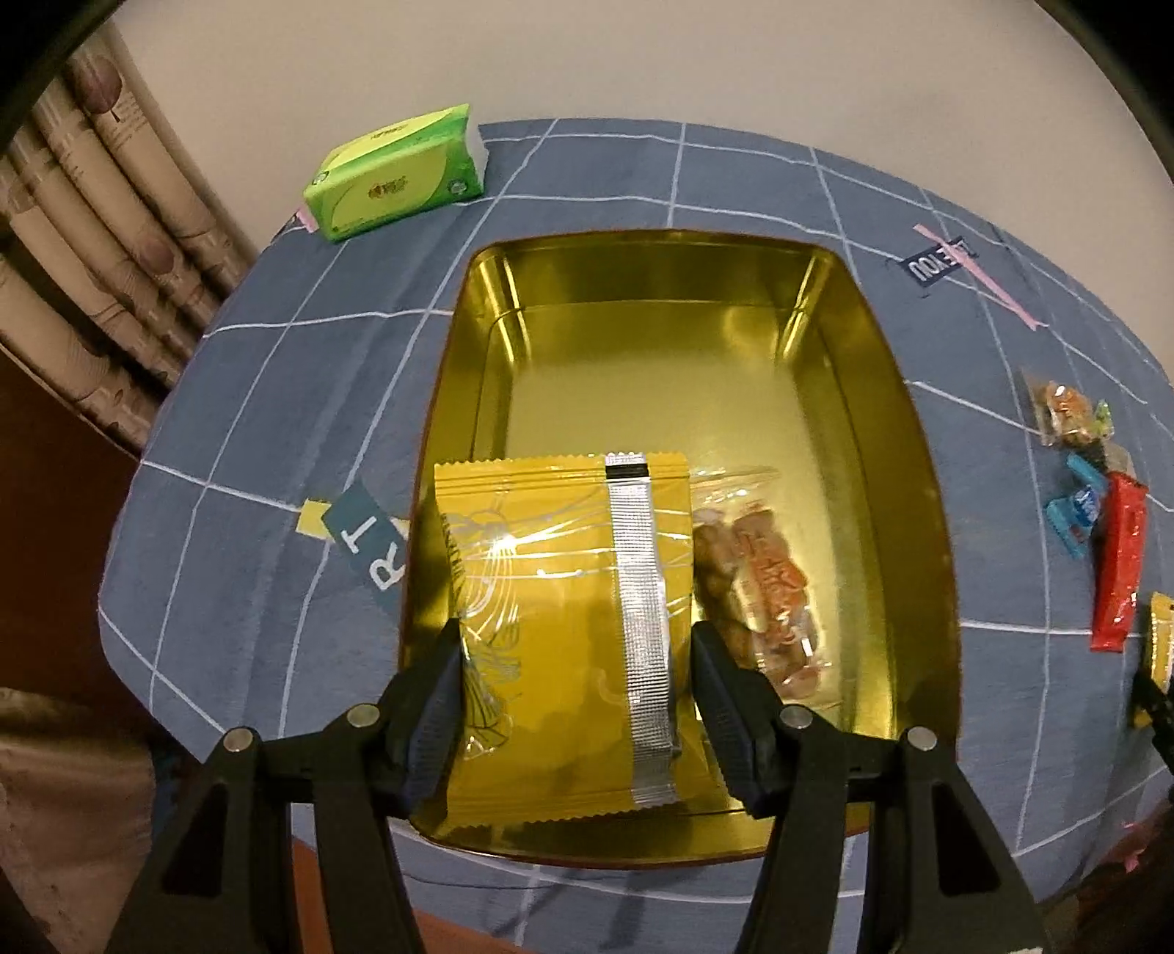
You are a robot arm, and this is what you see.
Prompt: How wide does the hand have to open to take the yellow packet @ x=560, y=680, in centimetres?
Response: roughly 5.3 cm

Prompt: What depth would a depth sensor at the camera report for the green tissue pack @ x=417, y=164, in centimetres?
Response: Maybe 23.8 cm.

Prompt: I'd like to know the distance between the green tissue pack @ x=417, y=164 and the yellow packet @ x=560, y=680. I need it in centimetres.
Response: My estimate is 33.4 cm.

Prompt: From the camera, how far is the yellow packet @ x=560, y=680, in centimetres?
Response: Estimated at 10.0 cm.

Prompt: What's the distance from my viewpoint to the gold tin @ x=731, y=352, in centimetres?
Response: Looks like 20.3 cm.

